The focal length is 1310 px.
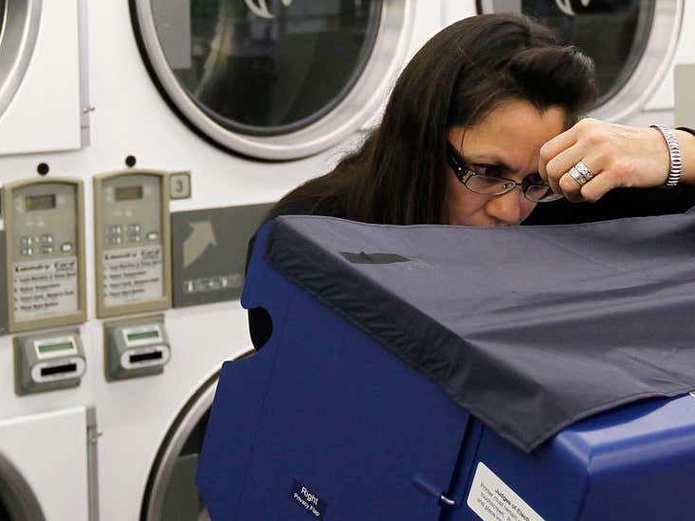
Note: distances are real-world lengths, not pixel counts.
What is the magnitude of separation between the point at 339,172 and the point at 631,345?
40.2 inches

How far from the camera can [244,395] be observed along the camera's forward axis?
3.85 feet

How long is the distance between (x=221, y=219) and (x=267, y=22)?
473 millimetres

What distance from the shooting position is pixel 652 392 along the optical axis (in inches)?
35.8

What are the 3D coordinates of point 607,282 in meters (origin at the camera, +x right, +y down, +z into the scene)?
(0.21, 0.02, 1.09)

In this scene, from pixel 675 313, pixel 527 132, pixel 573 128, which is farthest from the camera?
pixel 527 132

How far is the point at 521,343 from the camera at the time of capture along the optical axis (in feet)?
3.13

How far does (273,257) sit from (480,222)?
655 mm

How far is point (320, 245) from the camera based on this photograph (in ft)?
3.50

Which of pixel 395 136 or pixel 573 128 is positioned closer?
pixel 573 128

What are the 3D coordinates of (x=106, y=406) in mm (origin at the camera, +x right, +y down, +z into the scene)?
(-488, 295, 2666)

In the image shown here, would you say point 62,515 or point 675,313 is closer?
point 675,313

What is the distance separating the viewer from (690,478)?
35.5 inches

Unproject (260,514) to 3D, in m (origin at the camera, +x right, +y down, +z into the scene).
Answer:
(-0.07, 0.22, 1.14)

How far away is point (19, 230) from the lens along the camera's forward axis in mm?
2490

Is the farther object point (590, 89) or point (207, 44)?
point (207, 44)

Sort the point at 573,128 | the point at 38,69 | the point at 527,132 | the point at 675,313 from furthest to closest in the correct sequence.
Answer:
the point at 38,69, the point at 527,132, the point at 573,128, the point at 675,313

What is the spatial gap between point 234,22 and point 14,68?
1.88 feet

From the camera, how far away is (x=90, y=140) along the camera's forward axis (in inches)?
101

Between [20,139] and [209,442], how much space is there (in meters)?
1.36

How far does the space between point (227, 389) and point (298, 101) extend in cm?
184

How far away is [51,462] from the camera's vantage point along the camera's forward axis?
2576mm

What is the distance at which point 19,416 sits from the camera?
254 centimetres
